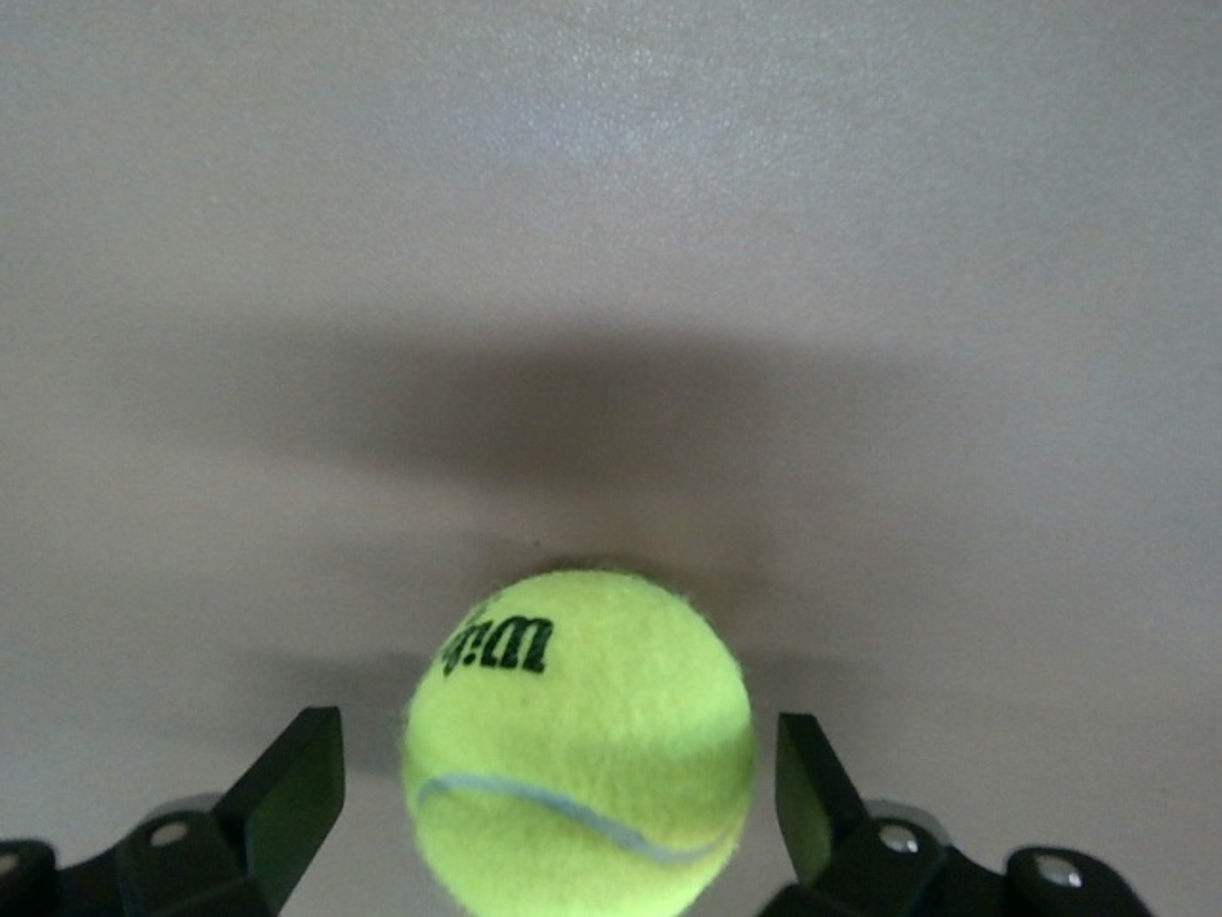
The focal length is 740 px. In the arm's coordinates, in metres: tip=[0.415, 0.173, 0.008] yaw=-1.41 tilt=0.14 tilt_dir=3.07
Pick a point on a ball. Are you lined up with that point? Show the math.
Ball: pixel (577, 736)
Where the gripper would land: (567, 730)
Error right in the image ≈ 0.005 m
Error up in the image ≈ 0.027 m
Image right, in the arm's axes = (cos(yaw), sin(yaw)) = (cos(-1.41), sin(-1.41)) = (0.160, -0.987)
Image up, in the arm's axes = (-sin(yaw), cos(yaw)) = (0.987, 0.160)
Move = error right × image right + error up × image up = 0.005 × (0.160, -0.987) + 0.027 × (0.987, 0.160) = (0.027, -0.001) m
Goal = tip + move = (0.415, 0.173) + (0.027, -0.001) = (0.442, 0.172) m
Length of the move = √(0.027² + (-0.001)²) = 0.027 m
Lined up (within 0.02 m)? 0.027 ≥ 0.02, so no
